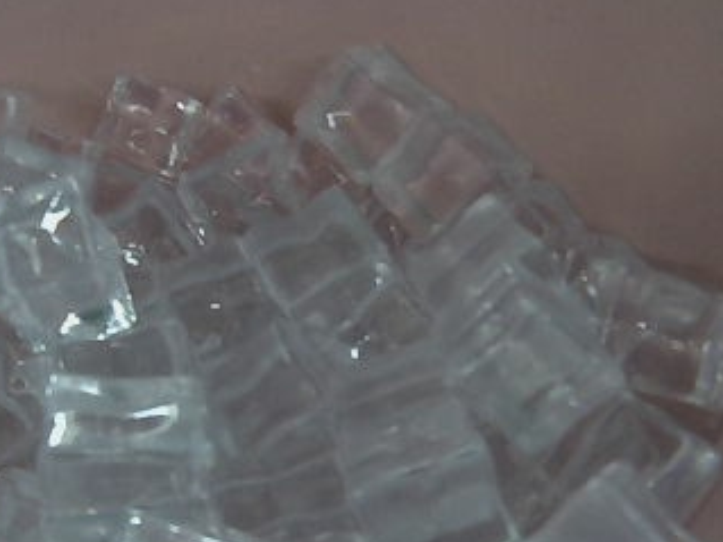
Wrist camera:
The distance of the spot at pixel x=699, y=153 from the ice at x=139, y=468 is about 115 millimeters.
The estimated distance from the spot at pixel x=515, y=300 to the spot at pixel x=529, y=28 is 72 millimeters.
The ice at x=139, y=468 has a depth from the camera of 158 millimeters.
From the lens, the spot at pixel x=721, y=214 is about 193 millimeters away.
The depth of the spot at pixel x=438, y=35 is 233 millimeters.
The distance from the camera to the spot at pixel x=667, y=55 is 201 millimeters.
